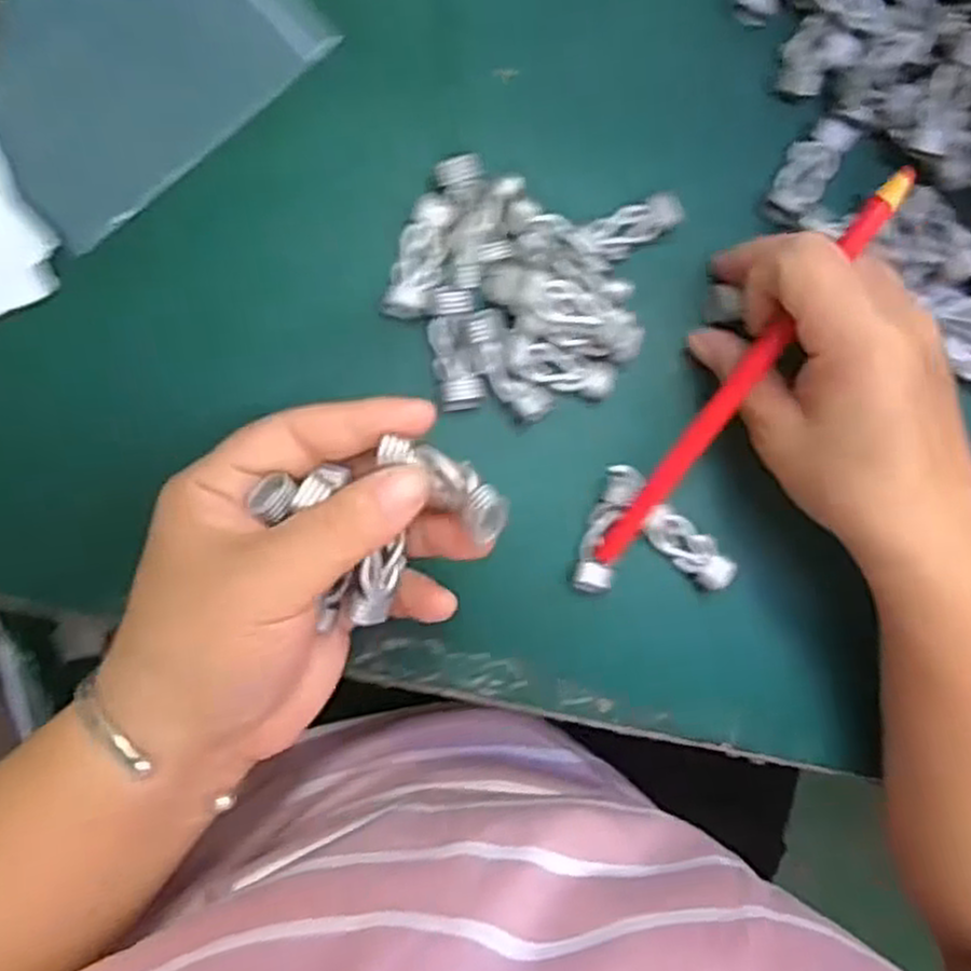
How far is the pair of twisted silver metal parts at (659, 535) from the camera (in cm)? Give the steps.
Opposite edges: (575, 564), (737, 565)
Actual span across the view ≈ 6.4 cm
Span in the image = √((737 − 575)² + (565 − 564)²) = 162 px
Focal length ≈ 830 px
Depth = focal length × actual span / span in the image = 830 × 6.4 / 162 = 32.8 cm
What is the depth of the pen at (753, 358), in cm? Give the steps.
Opposite edges: (911, 167), (590, 583)
Actual span across the view ≈ 18.6 cm
Span in the image = √((911 − 590)² + (583 − 167)²) = 525 px
Depth = focal length × actual span / span in the image = 830 × 18.6 / 525 = 29.4 cm
